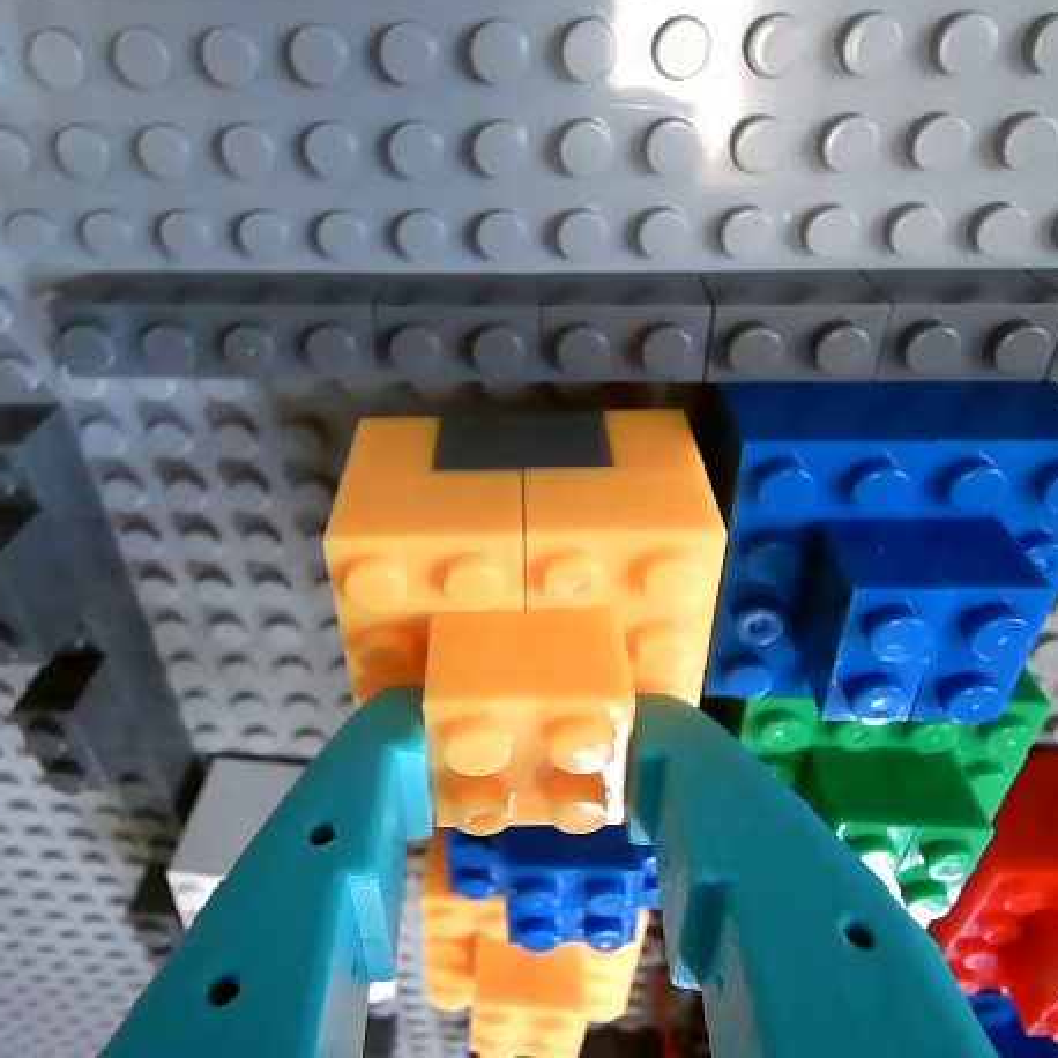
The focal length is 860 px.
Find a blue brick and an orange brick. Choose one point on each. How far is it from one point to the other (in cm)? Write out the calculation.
Blue brick: pixel (576, 885), depth ≈ 9.9 cm
Orange brick: pixel (530, 698), depth ≈ 6.9 cm
Gap in the image plane ≈ 2.7 cm
Depth gap = 9.9 - 6.9 = 3.0 cm
Straight-line distance = √(gap in the image plane² + depth gap²) = √(2.7² + 3.0²) = 4.0 cm
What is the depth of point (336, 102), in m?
0.077
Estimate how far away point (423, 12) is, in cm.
7.3
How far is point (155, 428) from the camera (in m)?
0.098
